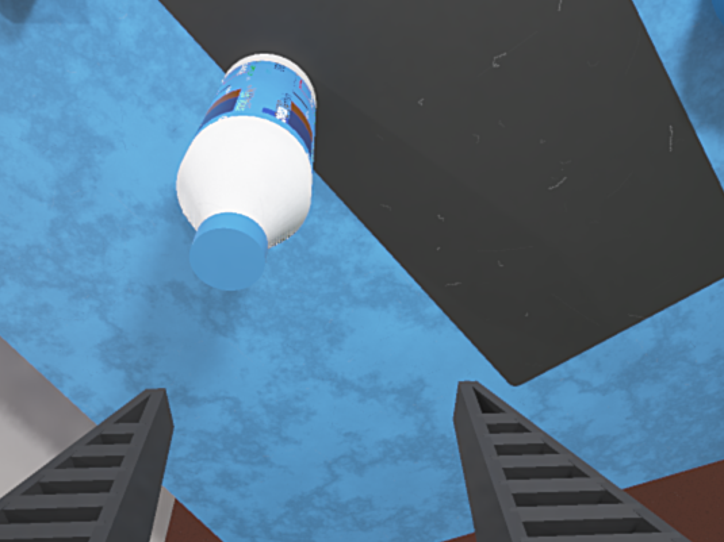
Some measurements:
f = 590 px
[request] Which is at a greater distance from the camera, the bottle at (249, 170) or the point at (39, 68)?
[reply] the point at (39, 68)
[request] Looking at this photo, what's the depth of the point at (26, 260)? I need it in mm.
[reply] 451 mm
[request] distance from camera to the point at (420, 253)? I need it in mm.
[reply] 464 mm
